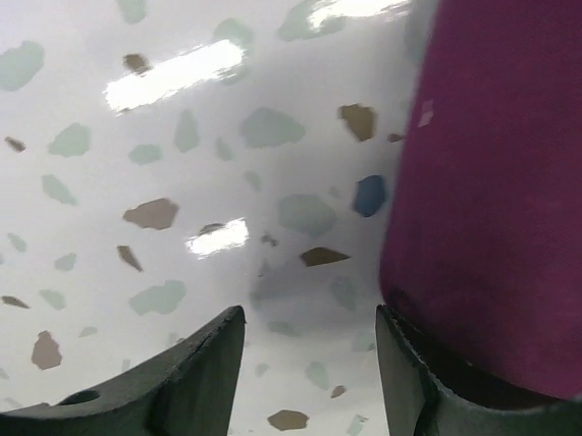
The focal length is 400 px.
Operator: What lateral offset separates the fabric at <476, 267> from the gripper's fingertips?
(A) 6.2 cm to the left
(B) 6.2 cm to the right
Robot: B
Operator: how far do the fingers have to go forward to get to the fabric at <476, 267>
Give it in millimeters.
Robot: 12 mm
